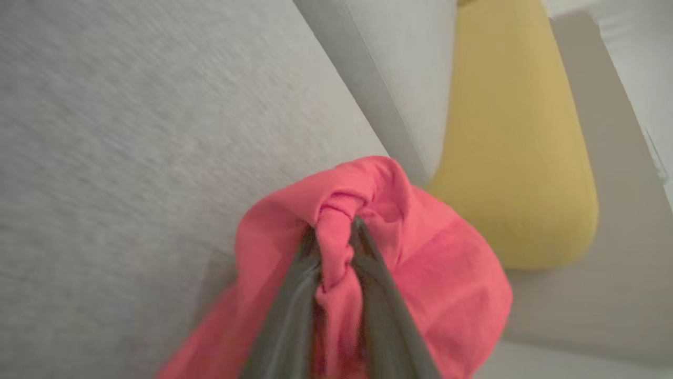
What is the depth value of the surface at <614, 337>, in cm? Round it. Estimated at 57 cm.
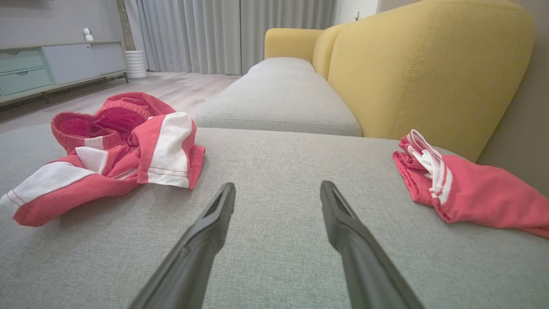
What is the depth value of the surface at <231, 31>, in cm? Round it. Estimated at 337 cm.
